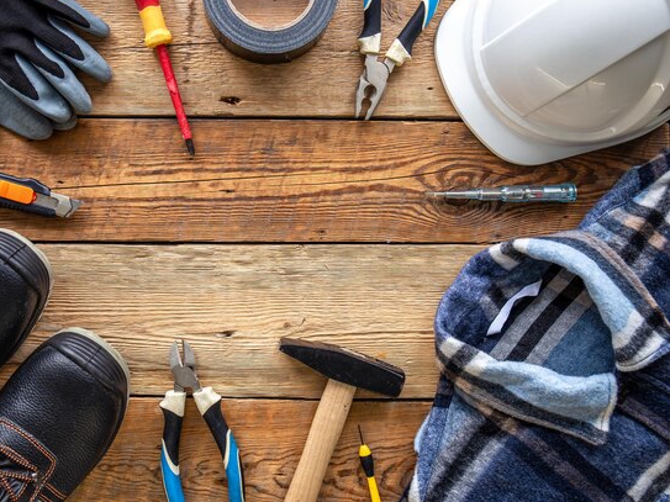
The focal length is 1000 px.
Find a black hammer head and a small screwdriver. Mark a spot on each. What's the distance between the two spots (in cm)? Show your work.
Black hammer head: pixel (347, 365), depth: about 87.0 cm
Small screwdriver: pixel (515, 194), depth: about 89.4 cm
Difference across the image: about 21.4 cm
Depth difference = 89.4 - 87.0 = 2.4 cm
Straight-line distance = sqrt(difference across the image^2 + depth difference^2) = sqrt(21.4^2 + 2.4^2) = 21.5 cm
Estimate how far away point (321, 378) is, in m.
0.91
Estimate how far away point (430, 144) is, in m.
0.91
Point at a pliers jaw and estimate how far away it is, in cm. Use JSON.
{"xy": [373, 84], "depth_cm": 88.9}
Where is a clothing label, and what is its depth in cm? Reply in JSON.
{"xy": [511, 304], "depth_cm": 88.5}
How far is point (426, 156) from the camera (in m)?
0.91
